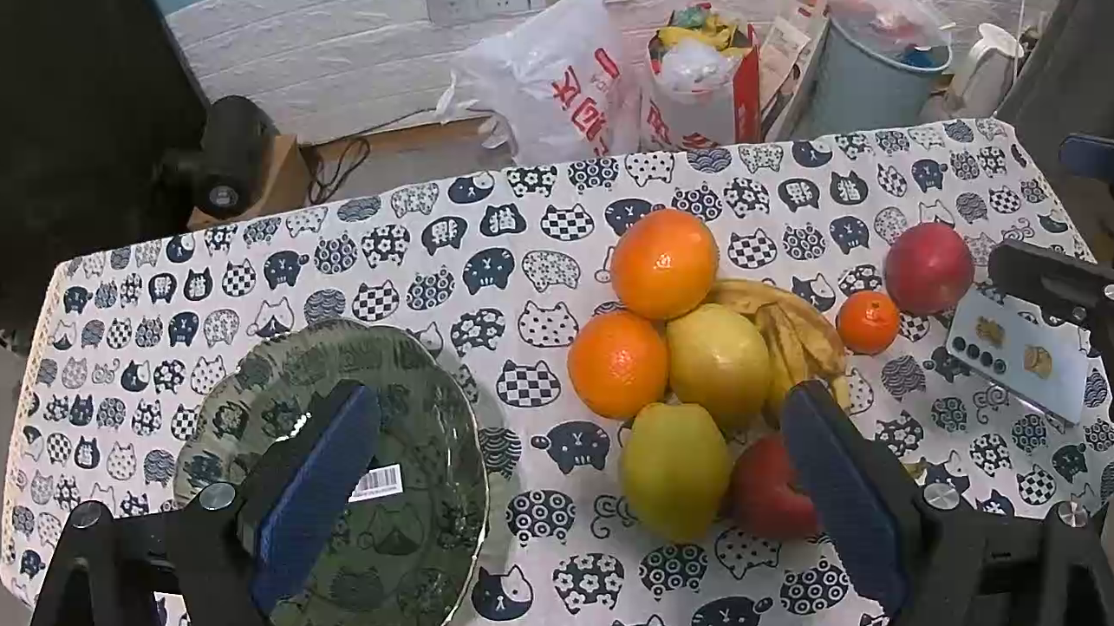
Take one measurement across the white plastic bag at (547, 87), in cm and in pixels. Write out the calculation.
Physical size ≈ 30.2 cm
Edge pixels: (442, 121), (623, 64)
Apparent size = √((623 - 442)² + (121 - 64)²) = 190 px
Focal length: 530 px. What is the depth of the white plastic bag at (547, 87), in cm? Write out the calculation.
Distance from the camera = focal length × physical size / apparent size = 530 × 30.2 / 190 = 84.2 cm
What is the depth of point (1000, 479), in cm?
26.5
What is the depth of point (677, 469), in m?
0.260
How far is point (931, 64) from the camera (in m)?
0.712
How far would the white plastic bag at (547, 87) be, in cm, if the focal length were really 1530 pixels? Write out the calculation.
Distance from the camera = focal length × physical size / apparent size = 1530 × 30.2 / 190 = 243.2 cm
